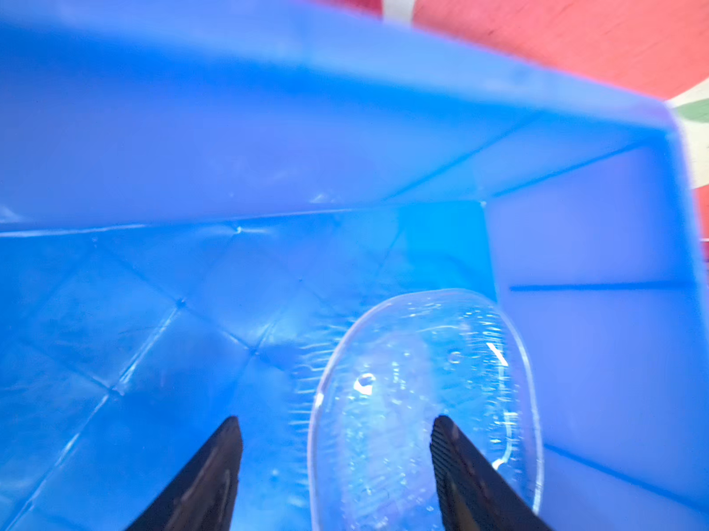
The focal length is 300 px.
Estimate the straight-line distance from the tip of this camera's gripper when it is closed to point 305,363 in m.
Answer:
0.045

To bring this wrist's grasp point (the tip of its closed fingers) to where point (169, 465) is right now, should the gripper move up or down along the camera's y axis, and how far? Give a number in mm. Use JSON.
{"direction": "down", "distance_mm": 20}

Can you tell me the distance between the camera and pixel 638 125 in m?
0.115

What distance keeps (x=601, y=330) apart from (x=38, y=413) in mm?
227

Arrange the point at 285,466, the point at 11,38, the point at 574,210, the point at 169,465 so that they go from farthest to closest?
1. the point at 574,210
2. the point at 285,466
3. the point at 169,465
4. the point at 11,38

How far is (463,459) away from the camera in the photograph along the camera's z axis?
76mm

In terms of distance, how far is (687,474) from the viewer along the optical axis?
132 mm

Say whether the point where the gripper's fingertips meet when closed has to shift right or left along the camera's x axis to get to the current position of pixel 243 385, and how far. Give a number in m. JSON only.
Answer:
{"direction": "left", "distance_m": 0.041}

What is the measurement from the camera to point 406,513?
0.506 feet

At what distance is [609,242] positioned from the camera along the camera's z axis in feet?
0.464

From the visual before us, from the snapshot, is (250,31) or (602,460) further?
(602,460)

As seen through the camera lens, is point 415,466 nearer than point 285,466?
No

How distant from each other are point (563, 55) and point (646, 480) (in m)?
0.209

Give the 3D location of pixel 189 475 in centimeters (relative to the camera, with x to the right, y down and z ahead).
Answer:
(-3.8, 4.5, 6.7)

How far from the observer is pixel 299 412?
0.133 metres

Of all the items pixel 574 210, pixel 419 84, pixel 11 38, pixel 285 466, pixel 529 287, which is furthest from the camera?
pixel 529 287

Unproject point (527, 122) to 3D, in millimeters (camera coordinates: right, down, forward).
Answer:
(51, -40, 90)

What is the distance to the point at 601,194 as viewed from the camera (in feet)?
0.463

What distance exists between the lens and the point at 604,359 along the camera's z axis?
150 millimetres

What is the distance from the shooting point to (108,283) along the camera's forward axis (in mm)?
101

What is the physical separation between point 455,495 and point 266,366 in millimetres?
81

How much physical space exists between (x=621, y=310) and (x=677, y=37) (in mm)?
144

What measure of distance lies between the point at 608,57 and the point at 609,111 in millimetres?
119

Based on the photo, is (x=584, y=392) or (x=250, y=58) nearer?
(x=250, y=58)

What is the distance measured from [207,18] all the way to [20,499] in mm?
138

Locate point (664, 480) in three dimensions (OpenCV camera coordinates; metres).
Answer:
(0.133, 0.087, 0.138)

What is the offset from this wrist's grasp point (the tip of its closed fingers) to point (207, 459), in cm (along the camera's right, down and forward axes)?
(-3.1, -0.4, -2.3)
